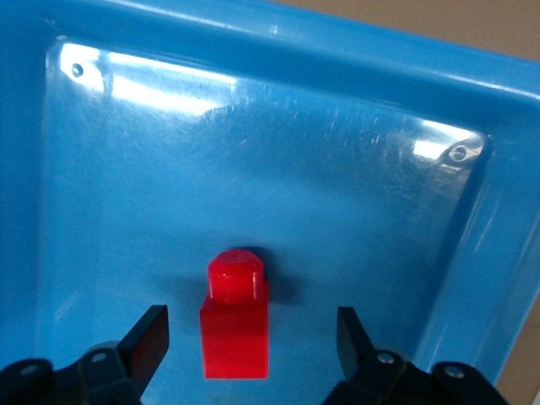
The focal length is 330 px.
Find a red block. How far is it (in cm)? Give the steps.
Position in the image: (234, 338)
Opposite edges: (234, 250), (234, 379)
Size in the image = 379 - 250 = 129 px
Real size: about 5.9 cm
Depth = focal length * real size / size in the image = 330 * 5.9 / 129 = 15.1 cm
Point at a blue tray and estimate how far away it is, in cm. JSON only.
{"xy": [254, 170], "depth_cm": 15.7}
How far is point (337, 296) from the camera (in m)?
0.175
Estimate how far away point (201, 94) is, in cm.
14.8
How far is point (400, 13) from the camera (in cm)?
13.9
